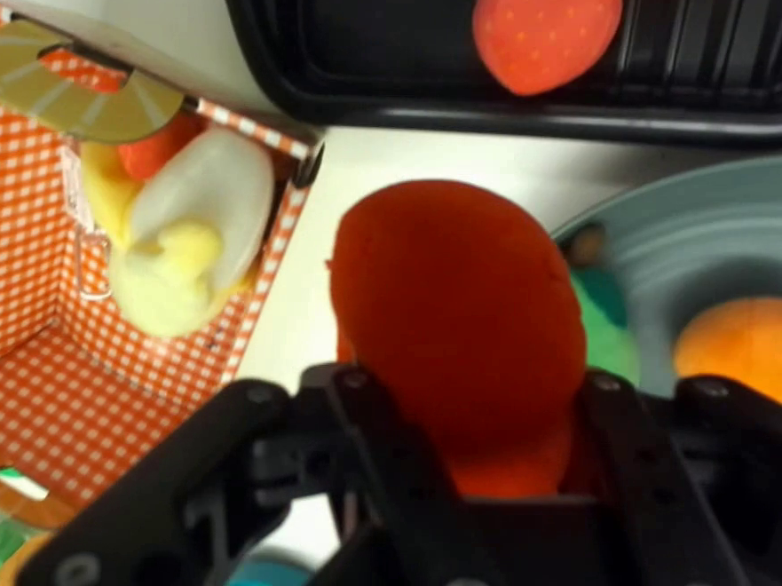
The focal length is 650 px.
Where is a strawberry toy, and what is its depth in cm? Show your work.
Pixel: (547, 10)
Endpoints: (473, 21), (619, 21)
Size in pixels = 619 - 473 = 146 px
Physical size ≈ 5.3 cm
Depth = focal length * physical size / size in pixels = 650 * 5.3 / 146 = 23.6 cm
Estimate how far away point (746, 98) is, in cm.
25.0
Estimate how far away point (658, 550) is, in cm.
7.7
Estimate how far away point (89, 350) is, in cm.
45.2
